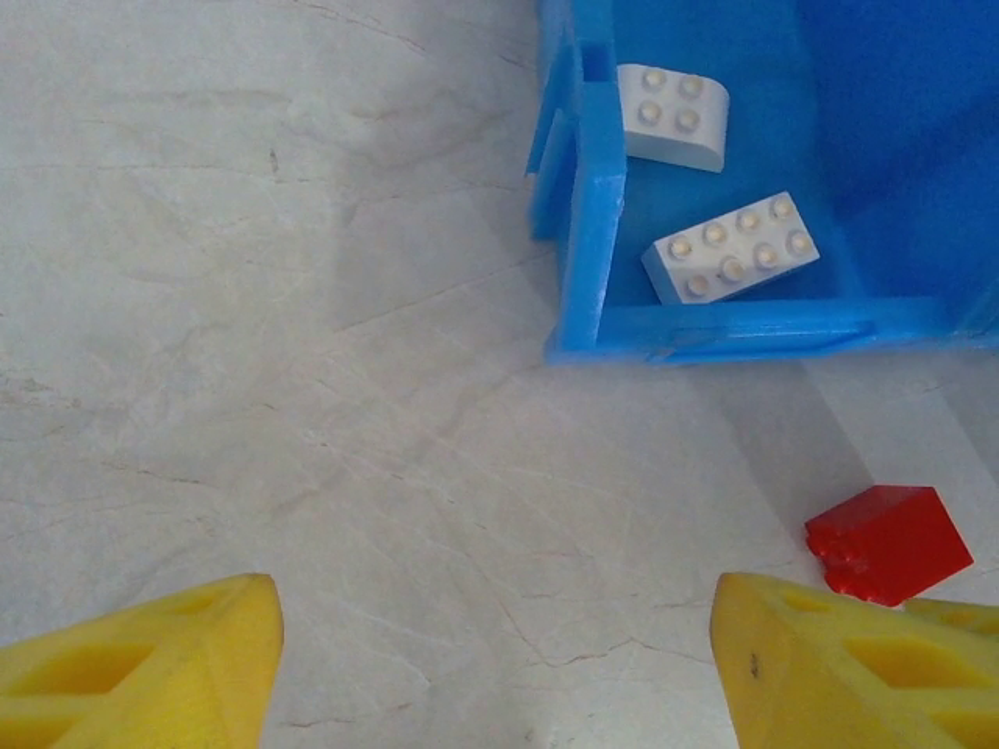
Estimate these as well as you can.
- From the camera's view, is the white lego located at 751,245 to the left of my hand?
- No.
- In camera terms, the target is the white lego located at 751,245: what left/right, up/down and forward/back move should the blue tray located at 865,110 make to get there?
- Left 49 millimetres, down 58 millimetres, back 3 millimetres.
